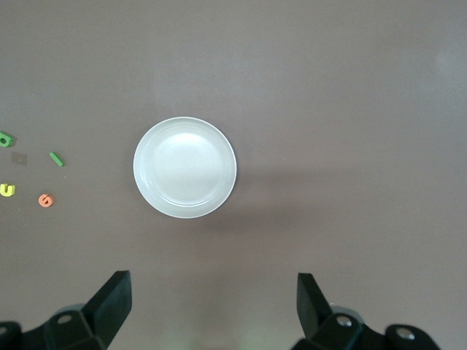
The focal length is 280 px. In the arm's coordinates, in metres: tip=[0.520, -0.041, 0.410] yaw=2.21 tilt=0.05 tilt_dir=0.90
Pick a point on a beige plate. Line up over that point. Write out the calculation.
Beige plate: at (185, 167)
Going straight down, the gripper lands at: (225, 172)
Gap right in the picture ≈ -0.079 m
Gap up in the picture ≈ 0.011 m
Picture right, in the arm's axes = (cos(yaw), sin(yaw)) = (cos(2.21), sin(2.21)) = (-0.597, 0.803)
Picture up, in the arm's axes = (-sin(yaw), cos(yaw)) = (-0.803, -0.597)
Move = gap right × picture right + gap up × picture up = -0.079 × (-0.597, 0.803) + 0.011 × (-0.803, -0.597) = (0.038, -0.070) m
New position = tip + move = (0.520, -0.041) + (0.038, -0.070) = (0.558, -0.111) m
Distance to move = √(0.038² + (-0.070)²) = 0.080 m
Lined up before the move (within 0.02 m)? 0.080 ≥ 0.02, so no
